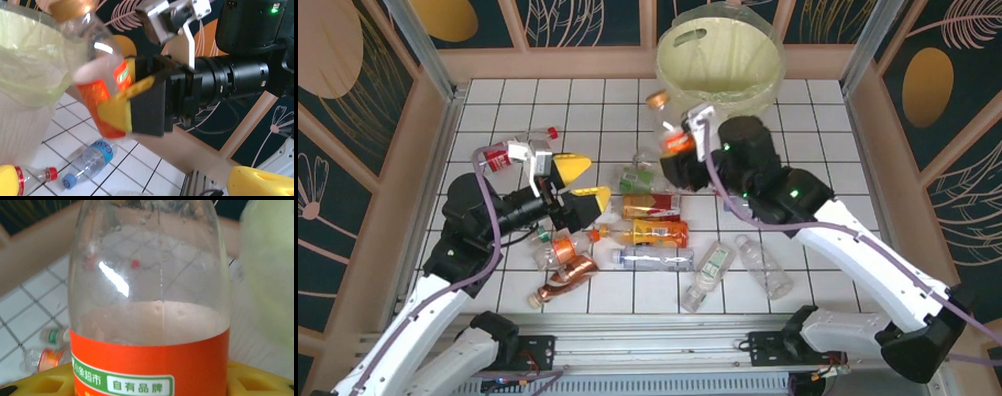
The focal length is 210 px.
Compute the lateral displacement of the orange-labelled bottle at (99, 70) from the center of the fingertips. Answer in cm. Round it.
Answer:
2 to the left
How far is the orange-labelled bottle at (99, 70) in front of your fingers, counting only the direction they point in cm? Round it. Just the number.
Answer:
12
